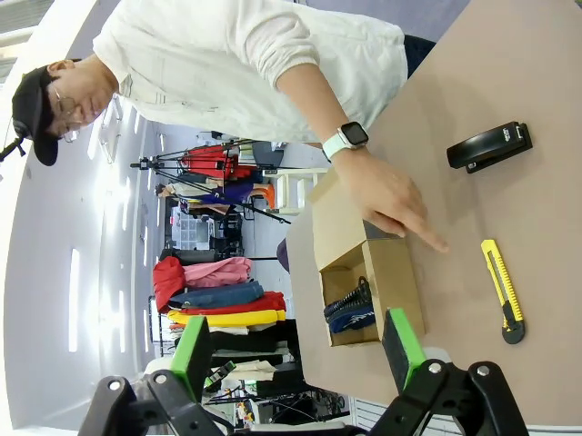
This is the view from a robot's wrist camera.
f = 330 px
less depth (point (434, 144) vs the knife seen at (503, 290)):
knife seen at (503, 290)
distance camera to point (108, 322) (feet):
13.6
sensor-to-point (496, 420) distance (feet):
0.2
point (491, 273) or point (199, 270) nearer camera:
point (491, 273)
point (214, 271) depth (from camera) (feet):
7.5
point (53, 173) distance to camera (feet):
8.5
